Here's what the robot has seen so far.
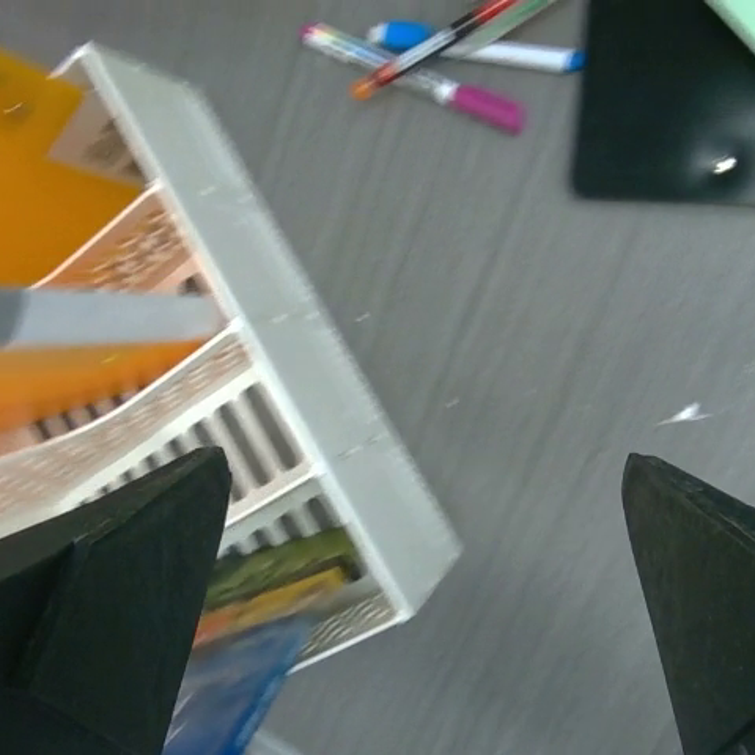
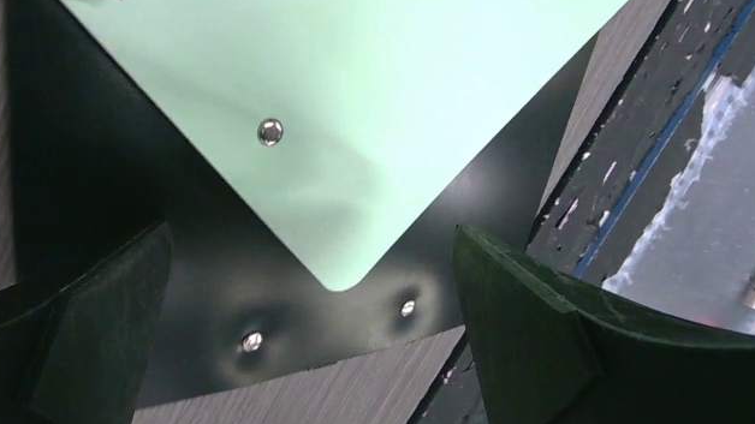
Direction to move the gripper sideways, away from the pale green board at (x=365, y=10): left.
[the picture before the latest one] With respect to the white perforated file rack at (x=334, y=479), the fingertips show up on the right side of the frame.
